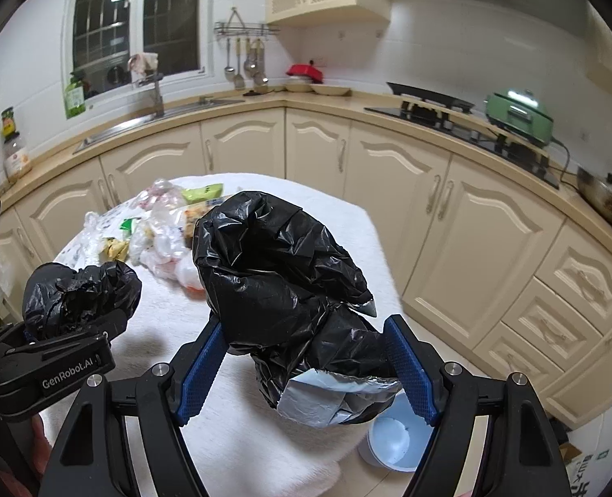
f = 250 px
In this picture, how far from the camera is the white-covered worktop located at 245,424 in centimeters?
I'd estimate 14.6 centimeters.
Estimate how far from the lens the blue bin located at 392,436 is. (in centimeters)
Depth: 62.0 centimeters.
In this picture, how far from the camera is the spot at pixel 226,218 in centimeters?
The spot at pixel 226,218 sits about 10.5 centimeters away.
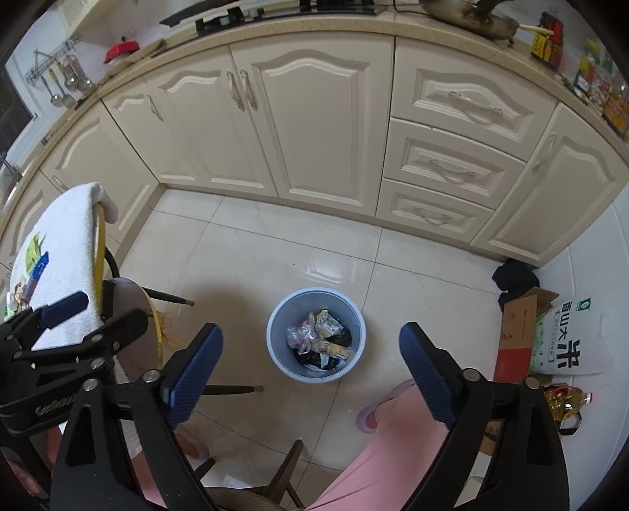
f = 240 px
In this picture, how far from the camera is the spot at pixel 334,386 in centimeters?
I'd estimate 72.7 centimeters.
Estimate how far from the lens the black cloth located at 514,277 is. (in centimeters)
Depth: 72.1 centimeters.
In this picture, how far from the camera is the spot at pixel 353,63 in centimeters?
The spot at pixel 353,63 sits about 39.4 centimeters away.
